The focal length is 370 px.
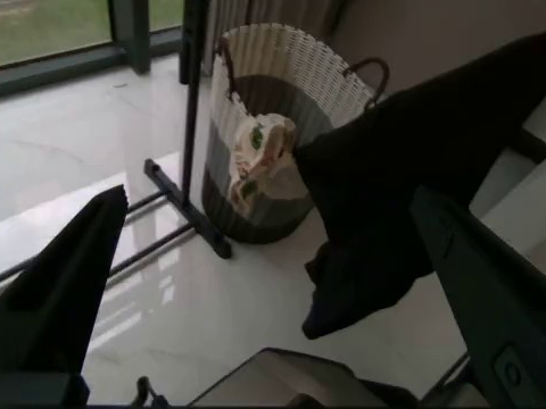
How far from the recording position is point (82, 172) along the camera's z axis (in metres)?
1.076

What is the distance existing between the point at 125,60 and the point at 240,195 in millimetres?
1029

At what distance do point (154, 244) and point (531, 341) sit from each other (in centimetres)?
92.4

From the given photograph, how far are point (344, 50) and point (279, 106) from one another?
841 millimetres

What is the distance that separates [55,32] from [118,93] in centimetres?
28.9

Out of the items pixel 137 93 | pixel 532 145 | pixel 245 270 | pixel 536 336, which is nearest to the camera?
pixel 536 336

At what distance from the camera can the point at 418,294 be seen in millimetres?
1116

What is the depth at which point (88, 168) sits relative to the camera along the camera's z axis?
1.088 meters

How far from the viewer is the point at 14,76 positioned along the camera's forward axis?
1171 millimetres

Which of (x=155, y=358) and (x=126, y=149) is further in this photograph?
(x=126, y=149)

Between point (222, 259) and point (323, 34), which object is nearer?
point (222, 259)

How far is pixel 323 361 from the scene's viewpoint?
0.668 meters

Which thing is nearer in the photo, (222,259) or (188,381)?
(188,381)

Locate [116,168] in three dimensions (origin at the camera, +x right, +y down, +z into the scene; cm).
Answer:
(-48.8, -11.2, 111.6)

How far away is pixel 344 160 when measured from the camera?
1.525ft

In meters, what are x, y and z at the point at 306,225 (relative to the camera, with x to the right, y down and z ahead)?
(0.099, 0.065, 1.159)

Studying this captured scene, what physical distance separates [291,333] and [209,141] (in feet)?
1.711

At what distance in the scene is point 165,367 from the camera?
2.642 feet

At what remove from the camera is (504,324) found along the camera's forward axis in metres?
0.152

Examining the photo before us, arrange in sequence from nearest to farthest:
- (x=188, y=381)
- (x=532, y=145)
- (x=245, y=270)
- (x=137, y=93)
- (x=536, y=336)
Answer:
(x=536, y=336) → (x=188, y=381) → (x=245, y=270) → (x=137, y=93) → (x=532, y=145)

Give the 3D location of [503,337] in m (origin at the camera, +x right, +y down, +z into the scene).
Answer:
(0.089, 0.052, 0.153)

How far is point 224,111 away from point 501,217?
902mm

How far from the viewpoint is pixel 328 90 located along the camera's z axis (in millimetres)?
984
